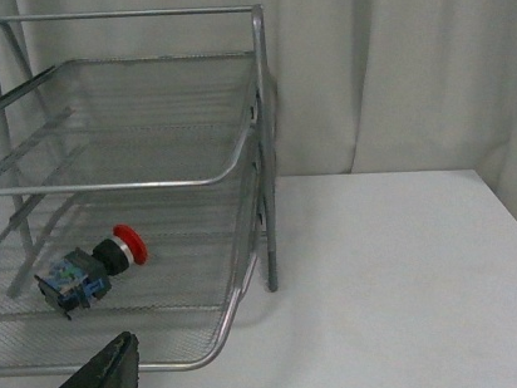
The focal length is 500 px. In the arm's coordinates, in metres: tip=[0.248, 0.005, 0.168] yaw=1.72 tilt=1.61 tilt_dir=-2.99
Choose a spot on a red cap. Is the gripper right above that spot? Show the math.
Red cap: at (123, 231)
Where the gripper would land: below the image
Error right in the image ≈ -0.138 m
Error up in the image ≈ 0.270 m
Image right, in the arm's axes = (cos(yaw), sin(yaw)) = (cos(1.72), sin(1.72)) = (-0.149, 0.989)
Image up, in the arm's axes = (-sin(yaw), cos(yaw)) = (-0.989, -0.149)
Move = error right * image right + error up * image up = -0.138 * (-0.149, 0.989) + 0.270 * (-0.989, -0.149) = (-0.246, -0.177) m
Target = tip + move = (0.248, 0.005) + (-0.246, -0.177) = (0.002, -0.172) m
Distance to move = sqrt((-0.246)^2 + (-0.177)^2) = 0.303 m
Lined up (within 0.02 m)? 0.303 >= 0.02, so no
